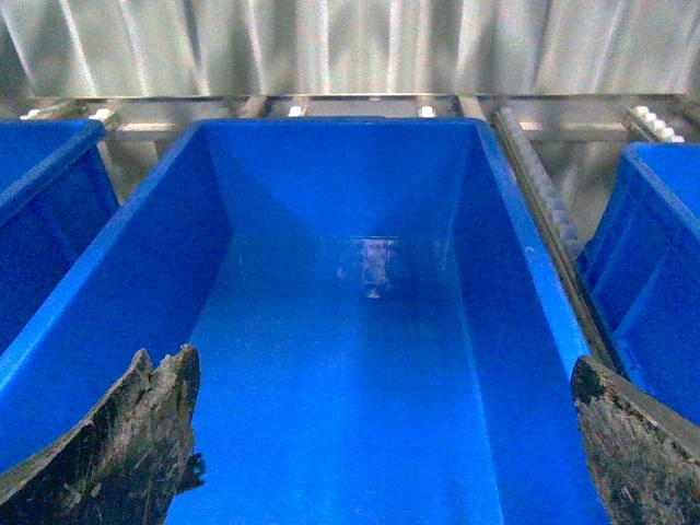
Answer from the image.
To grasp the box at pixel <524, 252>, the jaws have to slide right.
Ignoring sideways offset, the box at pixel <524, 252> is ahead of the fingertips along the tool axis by twenty-three centimetres.
